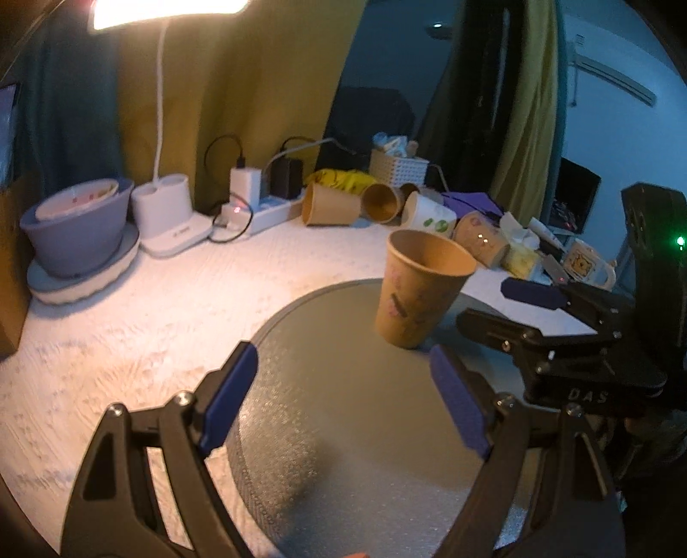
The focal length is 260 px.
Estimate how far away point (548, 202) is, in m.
0.874
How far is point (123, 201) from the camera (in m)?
0.206
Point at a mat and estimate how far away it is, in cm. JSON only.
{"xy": [343, 429], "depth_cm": 14.6}
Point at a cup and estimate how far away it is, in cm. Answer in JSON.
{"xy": [423, 289], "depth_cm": 17.4}
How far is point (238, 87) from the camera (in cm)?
29.1
